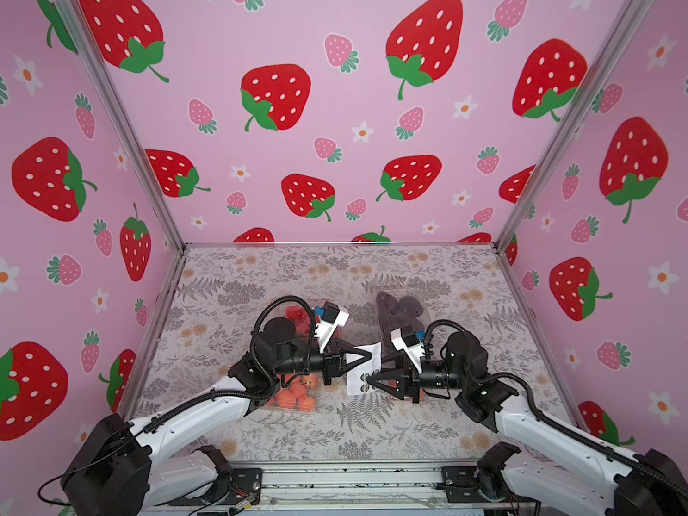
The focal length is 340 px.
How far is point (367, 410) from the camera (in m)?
0.868
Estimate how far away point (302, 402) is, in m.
0.835
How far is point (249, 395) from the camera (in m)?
0.570
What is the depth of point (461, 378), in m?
0.657
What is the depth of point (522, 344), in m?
0.992
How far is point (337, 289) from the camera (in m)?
1.113
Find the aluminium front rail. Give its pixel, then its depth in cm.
(417, 487), 76.5 cm
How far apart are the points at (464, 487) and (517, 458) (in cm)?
15.4
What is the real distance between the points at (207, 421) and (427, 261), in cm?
92.2
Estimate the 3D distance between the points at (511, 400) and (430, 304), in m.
0.505
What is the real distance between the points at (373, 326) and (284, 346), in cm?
49.2
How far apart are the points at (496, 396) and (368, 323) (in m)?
0.468
